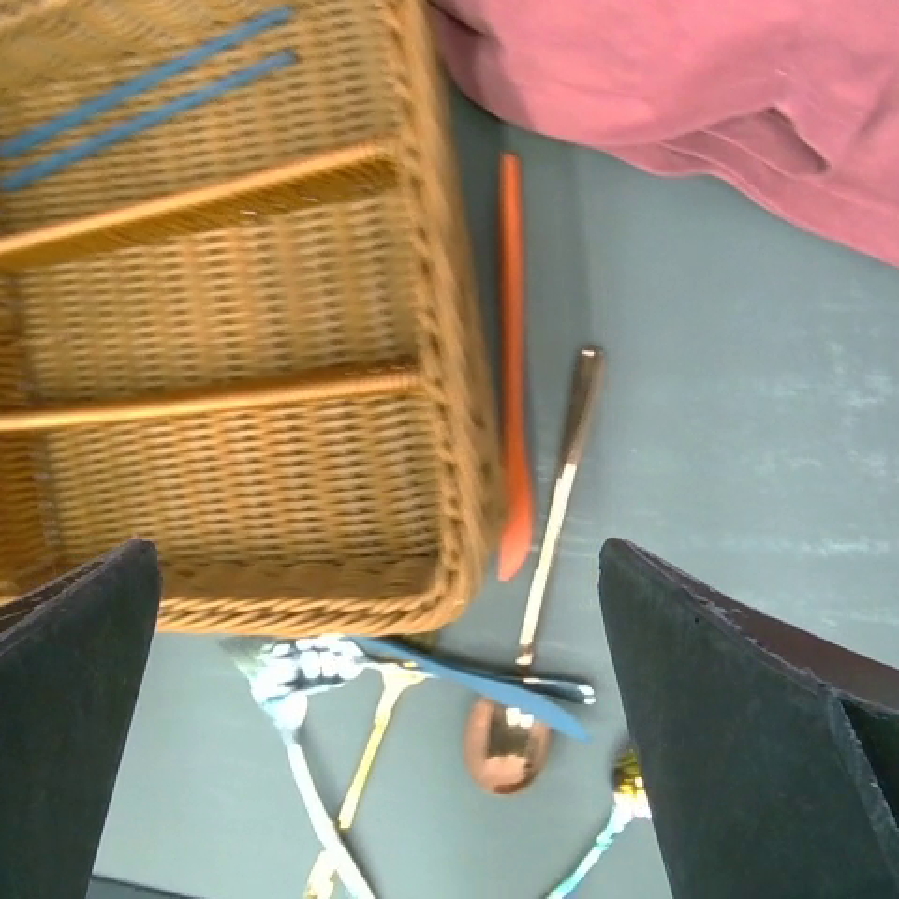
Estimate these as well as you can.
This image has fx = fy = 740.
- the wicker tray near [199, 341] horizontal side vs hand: left
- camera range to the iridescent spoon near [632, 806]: 0.339 metres
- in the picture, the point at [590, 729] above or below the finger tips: below
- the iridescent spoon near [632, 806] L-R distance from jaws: right: 0.113 metres
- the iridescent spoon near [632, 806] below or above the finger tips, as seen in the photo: below
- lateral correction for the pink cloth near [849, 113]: right
